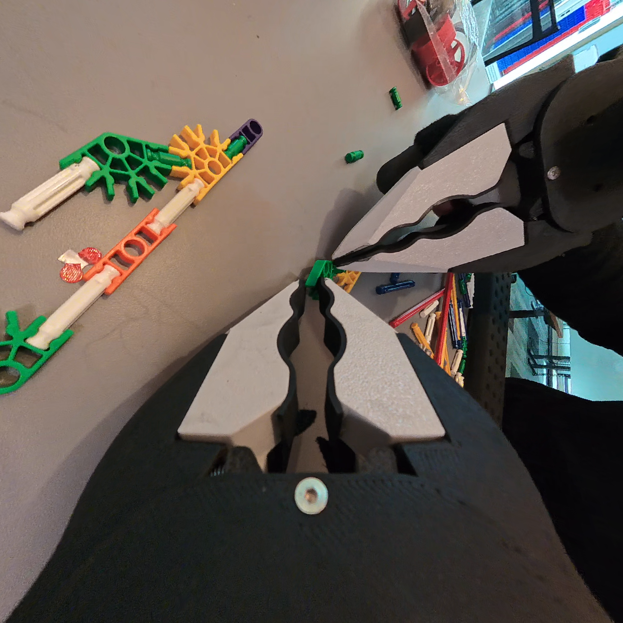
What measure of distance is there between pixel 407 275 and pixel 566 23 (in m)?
5.293

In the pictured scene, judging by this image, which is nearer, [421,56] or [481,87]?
[421,56]

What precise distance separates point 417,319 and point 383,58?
0.245 metres

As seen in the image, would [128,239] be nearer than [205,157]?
Yes

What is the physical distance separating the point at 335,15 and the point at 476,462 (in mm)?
298

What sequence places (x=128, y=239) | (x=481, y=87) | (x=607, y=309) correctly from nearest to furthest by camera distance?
(x=128, y=239)
(x=607, y=309)
(x=481, y=87)

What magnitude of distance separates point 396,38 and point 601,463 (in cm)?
47.3

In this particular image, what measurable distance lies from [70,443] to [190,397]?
0.185ft

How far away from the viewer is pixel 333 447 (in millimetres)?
169

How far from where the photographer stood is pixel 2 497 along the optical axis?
0.080 metres

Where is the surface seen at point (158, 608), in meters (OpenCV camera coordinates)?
(-0.021, 0.042, 0.038)

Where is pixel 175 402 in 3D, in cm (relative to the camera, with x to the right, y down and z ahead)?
(-3.6, 2.4, 7.1)

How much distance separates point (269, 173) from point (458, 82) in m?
0.296

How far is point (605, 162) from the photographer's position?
0.410ft

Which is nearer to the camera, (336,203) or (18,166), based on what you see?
(18,166)

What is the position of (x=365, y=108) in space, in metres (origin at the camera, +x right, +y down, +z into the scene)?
(0.045, -0.169, 0.221)

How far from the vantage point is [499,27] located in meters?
2.933

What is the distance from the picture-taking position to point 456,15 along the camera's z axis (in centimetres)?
26.7

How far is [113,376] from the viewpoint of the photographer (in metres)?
0.100

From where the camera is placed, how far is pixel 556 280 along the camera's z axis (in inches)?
12.07

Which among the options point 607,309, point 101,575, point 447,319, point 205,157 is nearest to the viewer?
point 101,575

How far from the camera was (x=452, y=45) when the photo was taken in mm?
277

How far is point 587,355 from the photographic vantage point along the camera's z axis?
7.752 ft
